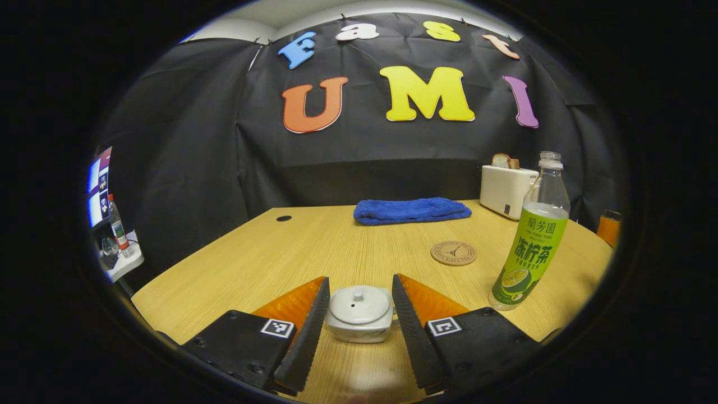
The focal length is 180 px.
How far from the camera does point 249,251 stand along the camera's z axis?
0.340m

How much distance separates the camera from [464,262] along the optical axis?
245 mm

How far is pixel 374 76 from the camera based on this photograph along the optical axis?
0.544m

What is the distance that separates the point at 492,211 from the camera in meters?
0.464

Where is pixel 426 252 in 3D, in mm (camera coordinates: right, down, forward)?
(123, 100, 303)

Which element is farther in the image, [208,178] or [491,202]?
[208,178]

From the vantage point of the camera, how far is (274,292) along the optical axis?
0.704 feet

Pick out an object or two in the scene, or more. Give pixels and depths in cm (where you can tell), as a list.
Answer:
- water bottle [531,235]
- teapot [359,314]: 10.9 cm
- coaster [453,253]: 27.8 cm

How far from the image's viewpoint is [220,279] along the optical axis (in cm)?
22.5

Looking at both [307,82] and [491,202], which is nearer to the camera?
[491,202]

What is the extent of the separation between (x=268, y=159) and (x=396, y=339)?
809mm

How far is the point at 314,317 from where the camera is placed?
0.286ft

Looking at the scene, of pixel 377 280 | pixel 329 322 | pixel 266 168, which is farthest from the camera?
pixel 266 168

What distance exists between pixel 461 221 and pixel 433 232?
4.28 inches

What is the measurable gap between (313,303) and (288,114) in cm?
81.3

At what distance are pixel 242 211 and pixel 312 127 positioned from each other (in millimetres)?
553

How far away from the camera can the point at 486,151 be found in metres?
0.515

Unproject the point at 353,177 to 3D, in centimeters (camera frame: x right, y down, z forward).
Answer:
(-2.1, -11.6, 64.5)
